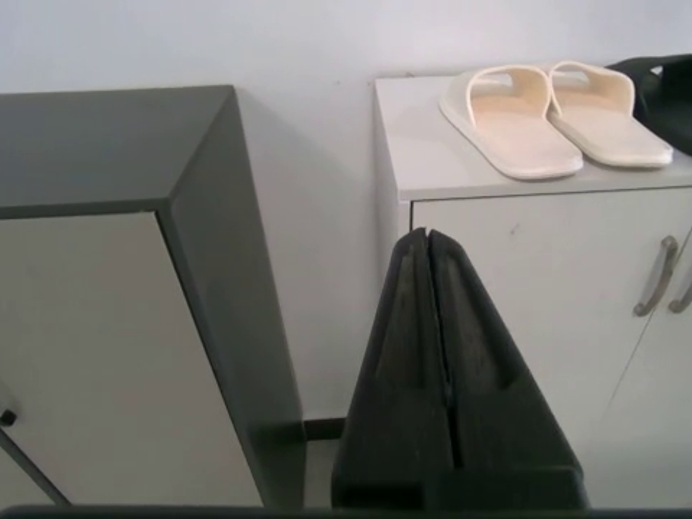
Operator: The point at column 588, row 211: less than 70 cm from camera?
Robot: yes
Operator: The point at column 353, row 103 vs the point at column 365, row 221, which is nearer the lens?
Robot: the point at column 353, row 103
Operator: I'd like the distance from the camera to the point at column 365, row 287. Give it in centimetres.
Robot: 61.8 cm
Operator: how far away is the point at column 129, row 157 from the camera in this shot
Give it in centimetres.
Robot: 35.8 cm
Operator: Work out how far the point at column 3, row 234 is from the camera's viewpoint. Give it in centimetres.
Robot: 31.8 cm
